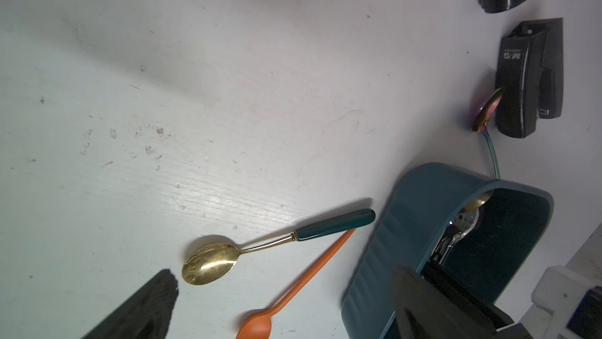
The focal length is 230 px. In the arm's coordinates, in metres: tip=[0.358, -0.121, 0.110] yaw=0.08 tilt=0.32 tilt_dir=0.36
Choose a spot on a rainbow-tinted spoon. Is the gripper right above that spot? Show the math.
Rainbow-tinted spoon: pixel (488, 109)
Spot straight below the gripper: (249, 171)
Gap right in the picture: about 0.238 m
Gap up in the picture: about 0.033 m
Picture right, in the arm's axes = (cos(yaw), sin(yaw)) = (cos(0.08), sin(0.08)) = (0.997, 0.080)
Picture up, in the arm's axes = (-sin(yaw), cos(yaw)) = (-0.080, 0.997)
Move = gap right * picture right + gap up * picture up = 0.238 * (0.997, 0.080) + 0.033 * (-0.080, 0.997) = (0.235, 0.052) m
New position = tip + move = (0.358, -0.121) + (0.235, 0.052) = (0.593, -0.069) m
Distance to move = sqrt(0.235^2 + 0.052^2) = 0.241 m
Lined up (within 0.02 m)? 0.241 >= 0.02, so no
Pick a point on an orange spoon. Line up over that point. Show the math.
Orange spoon: pixel (251, 334)
Spot straight below the gripper: (249, 171)
Gap right in the picture: about -0.011 m
Gap up in the picture: about -0.184 m
Picture right, in the arm's axes = (cos(yaw), sin(yaw)) = (cos(0.08), sin(0.08)) = (0.997, 0.080)
Picture up, in the arm's axes = (-sin(yaw), cos(yaw)) = (-0.080, 0.997)
Move = gap right * picture right + gap up * picture up = -0.011 * (0.997, 0.080) + (-0.184) * (-0.080, 0.997) = (0.004, -0.184) m
New position = tip + move = (0.358, -0.121) + (0.004, -0.184) = (0.362, -0.305) m
Distance to move = sqrt(0.004^2 + (-0.184)^2) = 0.184 m
Lined up to begin with (within 0.02 m)? 0.184 >= 0.02, so no
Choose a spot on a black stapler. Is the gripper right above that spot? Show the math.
Black stapler: pixel (528, 78)
Spot straight below the gripper: (249, 171)
Gap right in the picture: about 0.251 m
Gap up in the picture: about 0.063 m
Picture right, in the arm's axes = (cos(yaw), sin(yaw)) = (cos(0.08), sin(0.08)) = (0.997, 0.080)
Picture up, in the arm's axes = (-sin(yaw), cos(yaw)) = (-0.080, 0.997)
Move = gap right * picture right + gap up * picture up = 0.251 * (0.997, 0.080) + 0.063 * (-0.080, 0.997) = (0.245, 0.083) m
New position = tip + move = (0.358, -0.121) + (0.245, 0.083) = (0.603, -0.038) m
Distance to move = sqrt(0.245^2 + 0.083^2) = 0.259 m
Lined up (within 0.02 m)? 0.259 >= 0.02, so no
